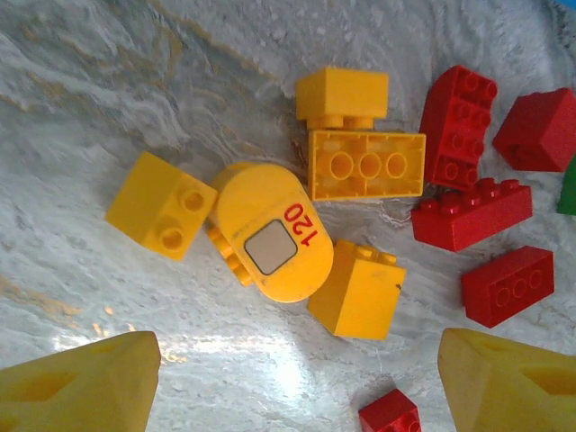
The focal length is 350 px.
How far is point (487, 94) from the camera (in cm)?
19.2
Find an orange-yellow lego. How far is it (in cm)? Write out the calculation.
Pixel: (355, 301)
Edges: (342, 336), (368, 246)
Apparent size = √((368 - 342)² + (336 - 246)²) = 94 px
Physical size ≈ 4.5 cm
Depth = focal length · physical size / apparent size = 350 · 4.5 / 94 = 16.8 cm
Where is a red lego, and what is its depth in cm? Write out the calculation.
Pixel: (507, 285)
Edges: (465, 307), (553, 263)
Apparent size = √((553 - 465)² + (307 - 263)²) = 98 px
Physical size ≈ 6.8 cm
Depth = focal length · physical size / apparent size = 350 · 6.8 / 98 = 24.3 cm
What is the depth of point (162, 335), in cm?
16.7
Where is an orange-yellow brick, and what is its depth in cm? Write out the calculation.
Pixel: (160, 207)
Edges: (123, 186), (198, 229)
Apparent size = √((198 - 123)² + (229 - 186)²) = 86 px
Physical size ≈ 3.5 cm
Depth = focal length · physical size / apparent size = 350 · 3.5 / 86 = 14.2 cm
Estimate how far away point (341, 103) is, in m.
0.151
